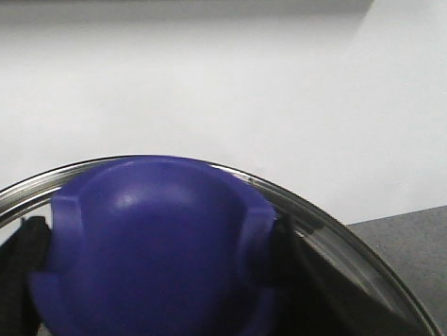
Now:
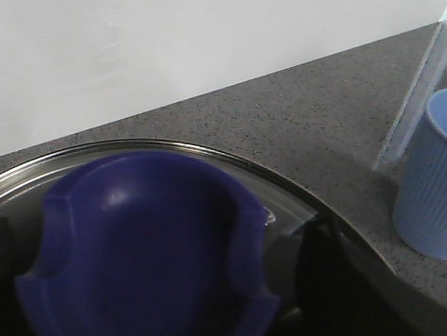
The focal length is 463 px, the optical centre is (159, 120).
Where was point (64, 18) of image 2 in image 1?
[223, 160]
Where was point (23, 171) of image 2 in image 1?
moved
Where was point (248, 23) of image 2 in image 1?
[368, 172]
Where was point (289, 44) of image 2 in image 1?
[406, 192]
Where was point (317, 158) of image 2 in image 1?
[435, 302]
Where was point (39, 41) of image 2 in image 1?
hidden
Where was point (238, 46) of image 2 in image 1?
[358, 190]
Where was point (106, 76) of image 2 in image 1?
hidden
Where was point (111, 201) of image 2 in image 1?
moved
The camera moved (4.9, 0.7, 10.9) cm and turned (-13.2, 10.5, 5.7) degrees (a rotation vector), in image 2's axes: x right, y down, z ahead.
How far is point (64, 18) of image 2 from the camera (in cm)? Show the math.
Match in image 1: (223, 160)
Lens distortion: small
Without the rotation = (223, 160) rotated by (13.2, -10.5, -5.7) degrees = (136, 50)
Shift in x = 136 - 64 = 72 px
Pixels from centre = 136 - 159 = -23 px
Depth = (focal length * move right - pixels from centre * move ahead) / shift = (463 * 4.9 - (-23) * 10.9) / 72 = (2268.7 - (-250.7)) / 72 = 2519.4 / 72 = 35.0 cm
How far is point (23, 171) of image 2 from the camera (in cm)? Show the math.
Match in image 1: it moved, so can't triangulate
Depth by eye ~ 18.5 cm
